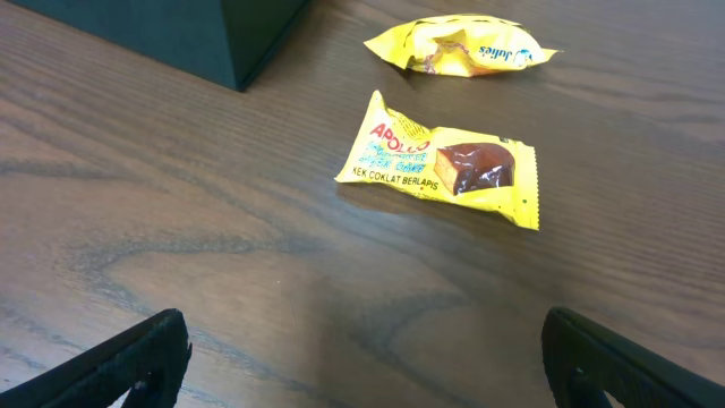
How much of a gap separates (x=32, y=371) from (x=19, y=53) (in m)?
0.187

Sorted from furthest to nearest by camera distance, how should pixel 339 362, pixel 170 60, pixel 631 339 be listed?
pixel 170 60 > pixel 631 339 > pixel 339 362

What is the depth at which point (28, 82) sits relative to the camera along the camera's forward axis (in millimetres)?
211

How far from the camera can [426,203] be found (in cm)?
21.0

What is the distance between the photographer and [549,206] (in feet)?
0.725

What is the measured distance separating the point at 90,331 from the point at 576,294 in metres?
0.237

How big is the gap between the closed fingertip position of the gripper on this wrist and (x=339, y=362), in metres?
0.080

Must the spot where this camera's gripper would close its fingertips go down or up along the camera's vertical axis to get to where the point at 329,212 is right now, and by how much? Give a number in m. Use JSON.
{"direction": "up", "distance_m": 0.029}

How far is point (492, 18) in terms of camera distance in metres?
0.241

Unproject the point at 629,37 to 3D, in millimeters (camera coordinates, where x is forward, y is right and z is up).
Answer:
(314, 233, 142)

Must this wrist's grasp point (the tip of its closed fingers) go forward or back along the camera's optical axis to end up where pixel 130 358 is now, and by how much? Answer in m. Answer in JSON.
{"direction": "back", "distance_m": 0.018}

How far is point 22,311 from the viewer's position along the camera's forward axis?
0.516 feet

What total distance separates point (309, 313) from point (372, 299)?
31 millimetres

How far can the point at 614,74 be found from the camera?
0.289 m

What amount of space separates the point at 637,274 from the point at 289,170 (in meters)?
0.207

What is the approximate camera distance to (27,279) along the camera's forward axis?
16.3 centimetres

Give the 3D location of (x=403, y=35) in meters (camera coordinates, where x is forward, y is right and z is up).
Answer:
(0.236, 0.029, 0.107)

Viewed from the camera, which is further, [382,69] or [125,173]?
[382,69]

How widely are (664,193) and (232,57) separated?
28.3 centimetres

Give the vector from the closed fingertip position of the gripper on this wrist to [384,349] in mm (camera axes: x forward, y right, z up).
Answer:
(76, 12, -34)

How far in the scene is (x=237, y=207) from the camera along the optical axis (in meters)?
0.193

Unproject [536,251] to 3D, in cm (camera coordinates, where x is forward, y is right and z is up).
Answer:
(20.6, 10.0, -2.7)

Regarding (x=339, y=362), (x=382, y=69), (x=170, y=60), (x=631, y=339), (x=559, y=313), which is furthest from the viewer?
(x=382, y=69)

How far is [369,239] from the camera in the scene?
0.640 ft

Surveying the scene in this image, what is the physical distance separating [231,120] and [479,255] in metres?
0.162

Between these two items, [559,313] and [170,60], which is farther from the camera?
[170,60]

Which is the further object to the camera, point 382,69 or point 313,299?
point 382,69
